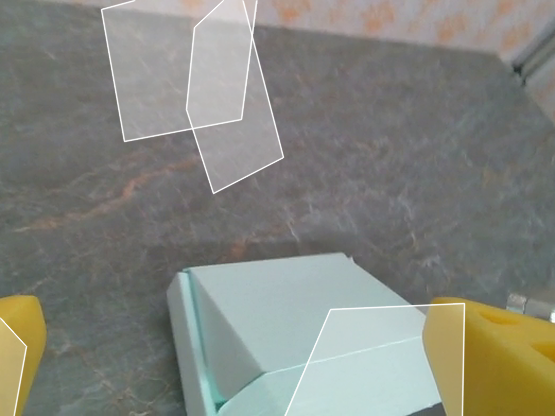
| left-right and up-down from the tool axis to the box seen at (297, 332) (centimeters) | right 3.7; down 12.0 |
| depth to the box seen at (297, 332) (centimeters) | 23.9 |
